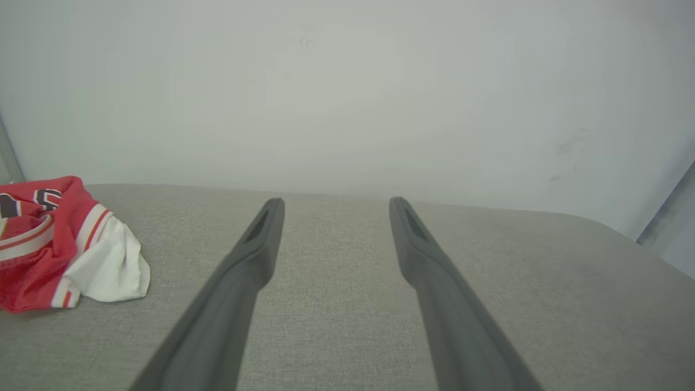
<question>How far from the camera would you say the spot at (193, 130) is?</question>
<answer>approx. 23.0 inches</answer>
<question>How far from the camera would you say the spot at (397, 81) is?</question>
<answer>approx. 23.2 inches</answer>
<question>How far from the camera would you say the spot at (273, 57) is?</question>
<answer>approx. 21.3 inches</answer>
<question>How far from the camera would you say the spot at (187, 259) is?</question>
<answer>approx. 11.3 inches</answer>
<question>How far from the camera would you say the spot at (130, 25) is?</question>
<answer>approx. 19.1 inches</answer>
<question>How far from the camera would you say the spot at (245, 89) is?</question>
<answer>approx. 22.1 inches</answer>
